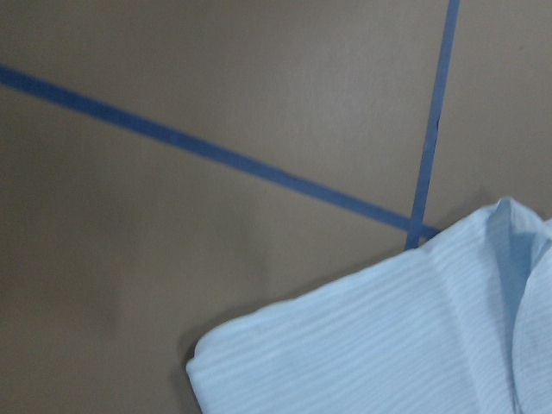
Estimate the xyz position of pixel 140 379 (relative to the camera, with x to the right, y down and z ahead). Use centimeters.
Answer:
(-6.6, 8.3, 19.5)

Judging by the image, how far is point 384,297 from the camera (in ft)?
0.779

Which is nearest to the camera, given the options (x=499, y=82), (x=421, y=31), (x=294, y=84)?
(x=294, y=84)

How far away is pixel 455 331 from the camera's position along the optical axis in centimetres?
25.1

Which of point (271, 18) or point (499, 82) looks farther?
point (499, 82)

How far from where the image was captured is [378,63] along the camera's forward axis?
0.884 ft

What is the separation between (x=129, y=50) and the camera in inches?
8.40

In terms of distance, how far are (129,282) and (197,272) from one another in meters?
0.034

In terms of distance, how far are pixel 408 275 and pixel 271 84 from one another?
142mm

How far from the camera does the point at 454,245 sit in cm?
26.0

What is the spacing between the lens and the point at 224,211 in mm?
220

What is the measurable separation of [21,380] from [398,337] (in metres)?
0.195

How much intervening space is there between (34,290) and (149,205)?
0.065 meters

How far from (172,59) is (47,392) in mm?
178

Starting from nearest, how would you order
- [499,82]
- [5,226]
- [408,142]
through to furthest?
[5,226] → [408,142] → [499,82]

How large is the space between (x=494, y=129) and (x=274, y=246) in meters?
0.196

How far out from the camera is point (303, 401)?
212 mm

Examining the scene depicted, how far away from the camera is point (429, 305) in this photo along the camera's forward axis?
0.247m

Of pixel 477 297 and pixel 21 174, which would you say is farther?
pixel 477 297

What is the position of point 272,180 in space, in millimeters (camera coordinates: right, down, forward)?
(-2, -17, 231)

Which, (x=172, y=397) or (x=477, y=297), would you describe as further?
(x=477, y=297)

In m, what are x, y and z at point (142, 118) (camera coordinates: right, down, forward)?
(-0.070, -0.048, 0.211)

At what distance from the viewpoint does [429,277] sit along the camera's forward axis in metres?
0.249
